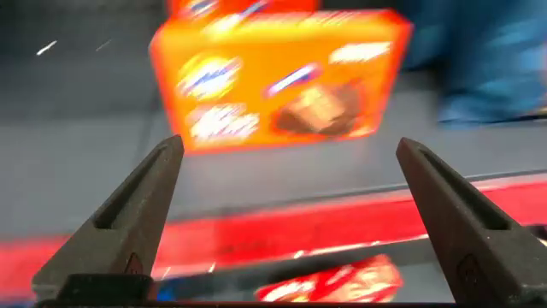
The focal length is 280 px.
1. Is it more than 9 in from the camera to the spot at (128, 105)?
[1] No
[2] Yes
2
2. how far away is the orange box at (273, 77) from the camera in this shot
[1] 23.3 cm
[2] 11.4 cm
1
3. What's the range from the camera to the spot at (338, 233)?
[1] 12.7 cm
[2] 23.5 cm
2
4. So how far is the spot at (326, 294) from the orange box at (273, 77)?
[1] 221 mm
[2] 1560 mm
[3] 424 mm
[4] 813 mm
3
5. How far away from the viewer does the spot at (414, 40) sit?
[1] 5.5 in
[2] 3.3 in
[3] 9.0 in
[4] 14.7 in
4
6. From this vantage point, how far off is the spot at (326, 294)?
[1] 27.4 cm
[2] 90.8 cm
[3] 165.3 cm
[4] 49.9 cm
4
